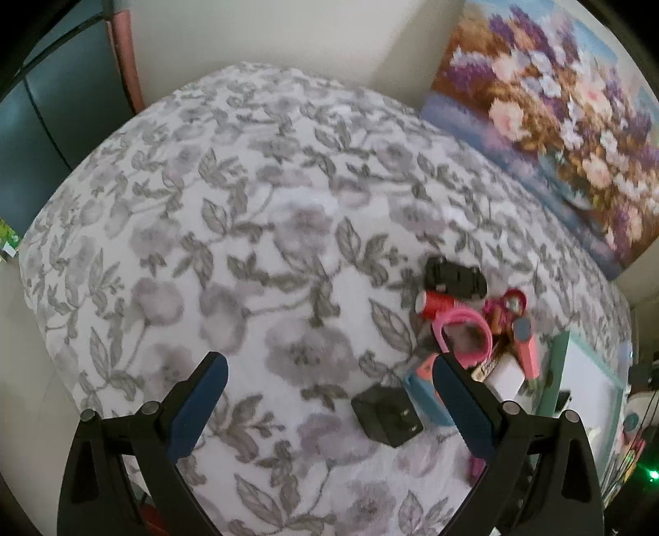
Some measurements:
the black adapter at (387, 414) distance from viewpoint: 149 mm
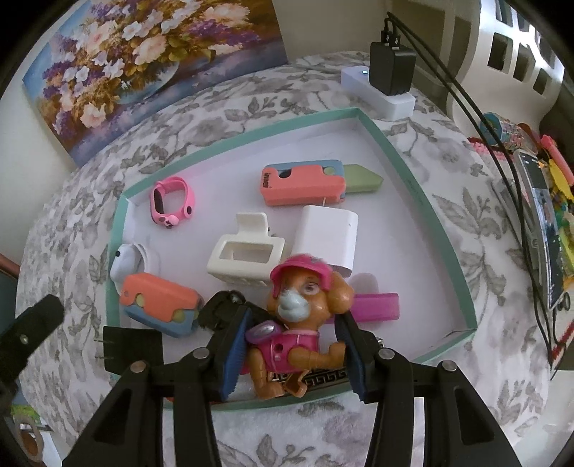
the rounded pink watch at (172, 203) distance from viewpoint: 215 mm
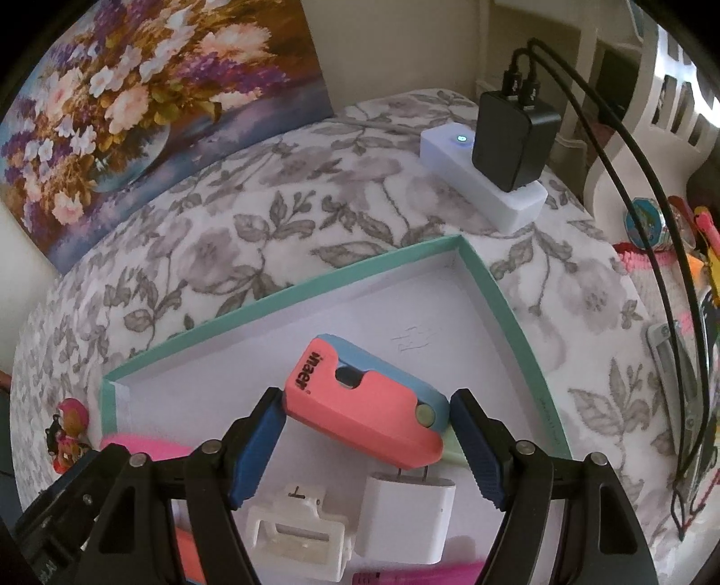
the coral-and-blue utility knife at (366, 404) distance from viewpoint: 106 mm
